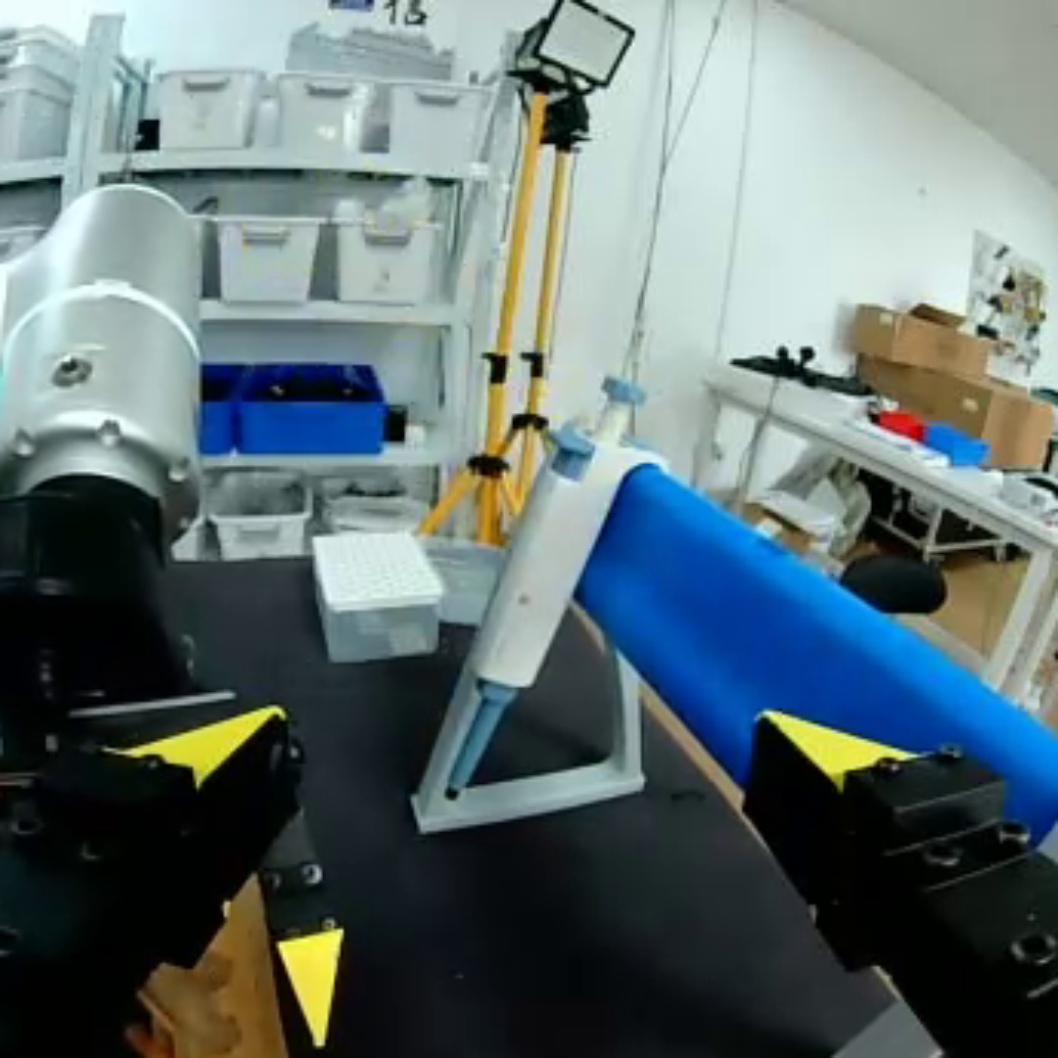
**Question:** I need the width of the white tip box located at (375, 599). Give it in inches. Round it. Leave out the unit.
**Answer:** 4

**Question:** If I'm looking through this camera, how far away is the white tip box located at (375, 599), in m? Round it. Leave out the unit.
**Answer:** 0.54

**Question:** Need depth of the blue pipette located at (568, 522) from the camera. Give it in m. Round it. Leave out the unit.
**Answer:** 0.27

